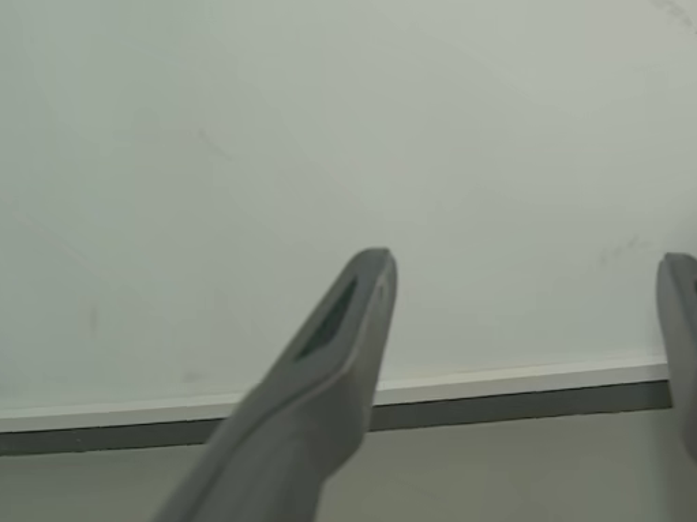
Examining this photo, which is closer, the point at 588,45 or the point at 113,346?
the point at 588,45

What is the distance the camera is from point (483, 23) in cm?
53.7

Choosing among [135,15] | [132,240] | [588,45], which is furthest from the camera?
[132,240]

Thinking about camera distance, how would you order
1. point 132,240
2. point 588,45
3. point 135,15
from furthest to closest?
point 132,240 > point 135,15 > point 588,45

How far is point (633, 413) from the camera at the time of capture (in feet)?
2.300

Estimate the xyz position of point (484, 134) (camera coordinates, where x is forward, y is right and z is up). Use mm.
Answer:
(587, 119, 115)

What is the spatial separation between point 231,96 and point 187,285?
22.6 centimetres

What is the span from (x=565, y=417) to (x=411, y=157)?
351 millimetres

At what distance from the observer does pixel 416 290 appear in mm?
697

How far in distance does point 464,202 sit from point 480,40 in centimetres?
15.6

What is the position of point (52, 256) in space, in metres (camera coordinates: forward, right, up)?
(0.792, -0.301, 0.006)

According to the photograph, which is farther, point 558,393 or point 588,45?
point 558,393

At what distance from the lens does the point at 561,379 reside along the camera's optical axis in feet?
2.291

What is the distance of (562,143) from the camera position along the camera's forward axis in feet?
1.877

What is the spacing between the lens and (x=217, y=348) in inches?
31.87

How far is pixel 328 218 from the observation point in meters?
0.679

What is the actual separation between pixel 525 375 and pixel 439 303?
0.127 meters

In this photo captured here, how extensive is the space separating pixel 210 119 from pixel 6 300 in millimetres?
353

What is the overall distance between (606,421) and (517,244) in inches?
9.46

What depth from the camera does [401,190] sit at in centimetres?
64.1

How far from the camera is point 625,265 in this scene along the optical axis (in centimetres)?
61.9

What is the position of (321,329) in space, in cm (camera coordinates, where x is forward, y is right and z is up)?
(9.5, -0.4, -0.9)
